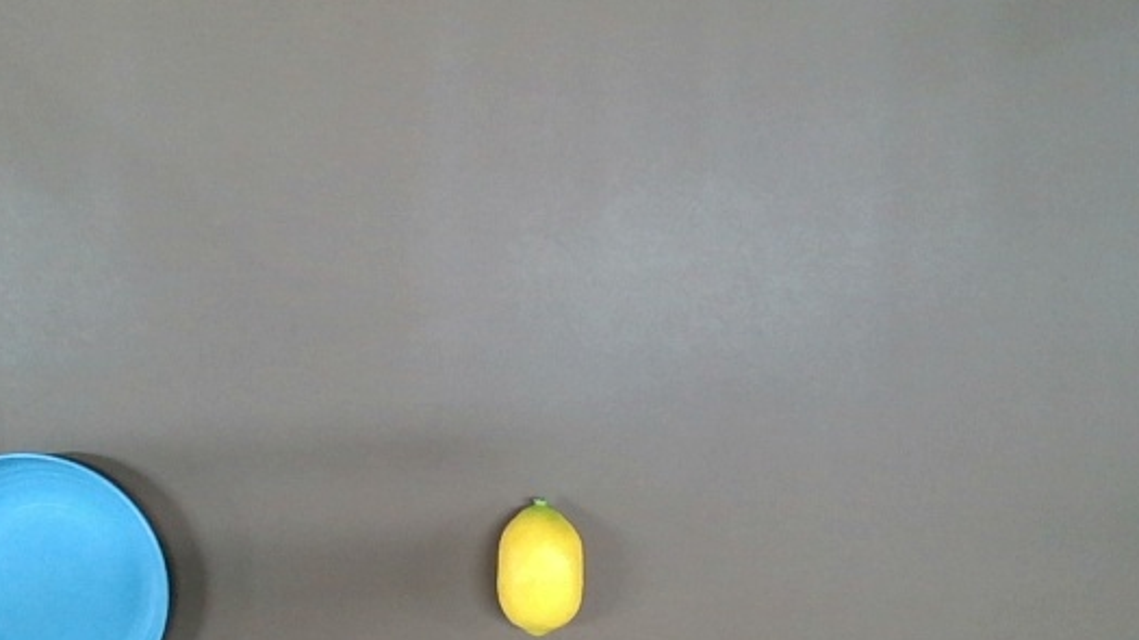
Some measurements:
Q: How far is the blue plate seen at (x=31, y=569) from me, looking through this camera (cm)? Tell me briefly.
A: Roughly 60.5 centimetres.
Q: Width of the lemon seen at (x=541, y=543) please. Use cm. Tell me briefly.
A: About 5.7 centimetres, judging by the image.
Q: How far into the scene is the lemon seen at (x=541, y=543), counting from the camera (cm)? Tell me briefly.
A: The depth is 55.7 centimetres.
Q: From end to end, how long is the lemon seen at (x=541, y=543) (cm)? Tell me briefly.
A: Roughly 9.0 centimetres at its longest.
